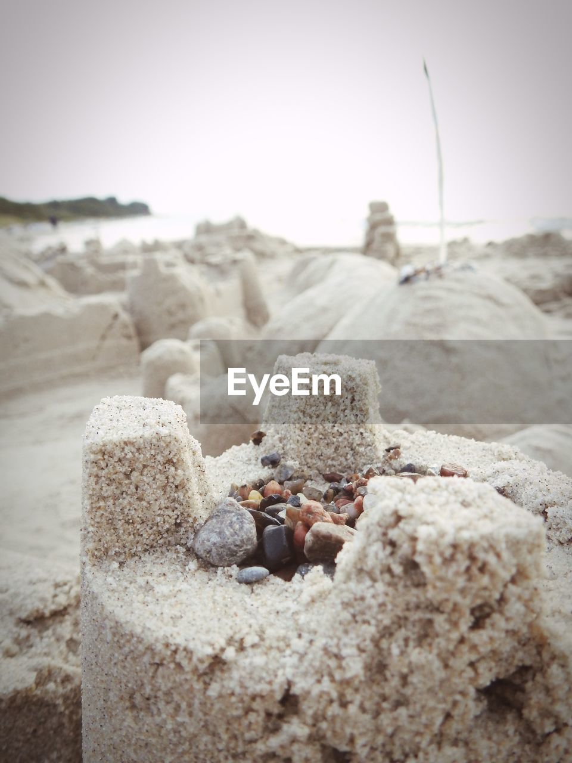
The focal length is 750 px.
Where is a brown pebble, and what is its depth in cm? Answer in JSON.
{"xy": [326, 540], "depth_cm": 25.7}
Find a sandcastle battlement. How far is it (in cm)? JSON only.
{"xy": [139, 478], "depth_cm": 26.6}
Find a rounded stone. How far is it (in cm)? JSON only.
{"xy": [226, 536], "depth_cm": 26.4}
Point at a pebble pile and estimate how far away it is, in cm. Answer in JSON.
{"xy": [295, 517], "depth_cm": 27.8}
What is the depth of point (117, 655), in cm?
24.2
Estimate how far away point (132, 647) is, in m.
0.236
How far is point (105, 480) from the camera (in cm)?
26.3
